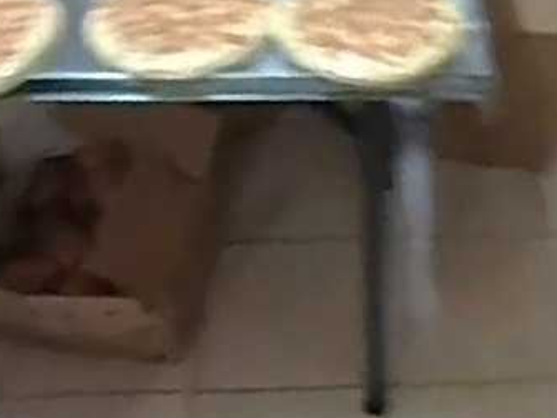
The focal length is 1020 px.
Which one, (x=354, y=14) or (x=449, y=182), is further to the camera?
(x=449, y=182)

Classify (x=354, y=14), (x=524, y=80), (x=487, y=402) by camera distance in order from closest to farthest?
(x=354, y=14) → (x=487, y=402) → (x=524, y=80)

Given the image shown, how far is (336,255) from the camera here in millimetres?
1695

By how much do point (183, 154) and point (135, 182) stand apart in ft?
0.30

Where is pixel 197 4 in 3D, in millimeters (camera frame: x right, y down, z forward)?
(-90, -229, 1136)

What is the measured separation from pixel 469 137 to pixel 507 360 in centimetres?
48.5

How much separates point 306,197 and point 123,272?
1.055 ft

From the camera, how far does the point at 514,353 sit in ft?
5.47

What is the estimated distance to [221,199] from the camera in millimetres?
1734

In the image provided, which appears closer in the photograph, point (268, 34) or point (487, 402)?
point (268, 34)

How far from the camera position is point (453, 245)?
1.90m

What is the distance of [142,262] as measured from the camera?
1.70 metres

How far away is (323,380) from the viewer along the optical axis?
165.2 cm

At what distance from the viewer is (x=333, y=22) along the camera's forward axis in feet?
3.56

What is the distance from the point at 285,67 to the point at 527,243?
3.218 ft

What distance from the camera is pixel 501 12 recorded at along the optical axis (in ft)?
6.18

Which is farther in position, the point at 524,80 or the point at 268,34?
the point at 524,80

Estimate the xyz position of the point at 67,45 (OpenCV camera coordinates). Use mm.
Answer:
(-246, -192, 1210)

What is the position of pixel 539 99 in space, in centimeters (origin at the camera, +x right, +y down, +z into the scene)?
(50.0, -21.0, 190.8)

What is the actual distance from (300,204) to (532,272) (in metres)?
0.47

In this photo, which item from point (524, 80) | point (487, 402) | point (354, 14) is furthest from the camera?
point (524, 80)

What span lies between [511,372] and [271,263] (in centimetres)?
42.8

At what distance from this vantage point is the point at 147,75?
1079 millimetres
